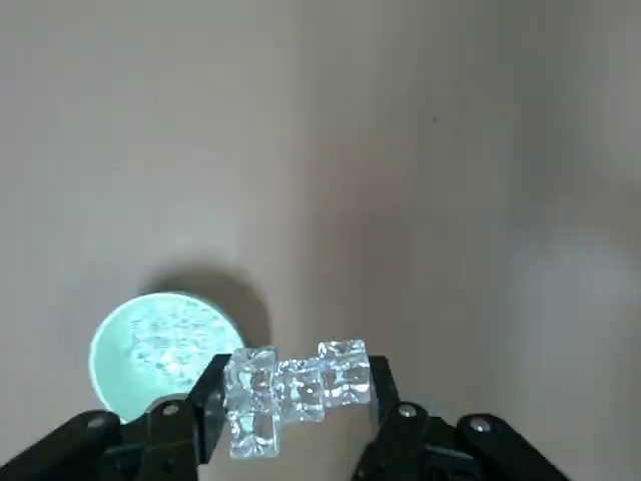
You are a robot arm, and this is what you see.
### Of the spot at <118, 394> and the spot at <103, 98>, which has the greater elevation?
spot at <118, 394>

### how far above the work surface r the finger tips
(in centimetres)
22.8

